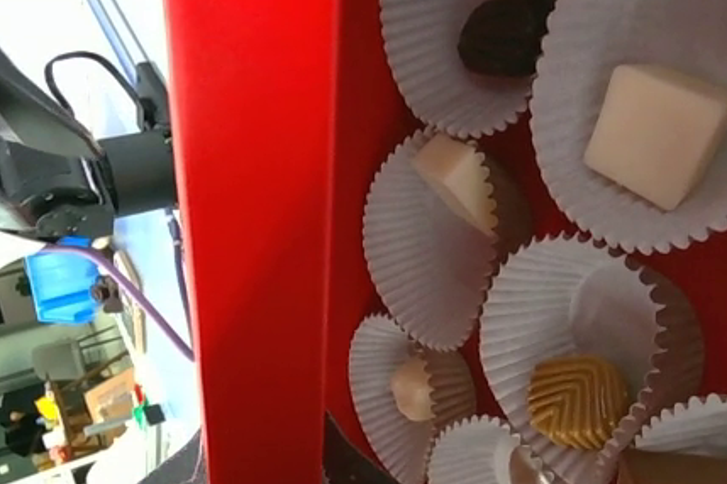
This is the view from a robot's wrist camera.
1. Hit the chocolates located at [658, 126] sideways toward the farthest side edge of the frame. Which way is that, left or right?
left
2. Measuring how far the chocolates located at [658, 126] is from the plain red lid located at [249, 158], with the tape's end hooked on the plain red lid located at [249, 158], which way does the tape run across the photo: right or left?
right
3. A robot must accept the correct claim about distance to the camera. Which does it accept: the chocolates located at [658, 126] is nearer or the plain red lid located at [249, 158] is nearer?
the plain red lid is nearer
4. Is the plain red lid located at [249, 158] lost if only the right half of the frame is kept?
yes
5. Which would a lidar pulse from the camera bounce back from later: the chocolates located at [658, 126] or the plain red lid located at [249, 158]?
the chocolates
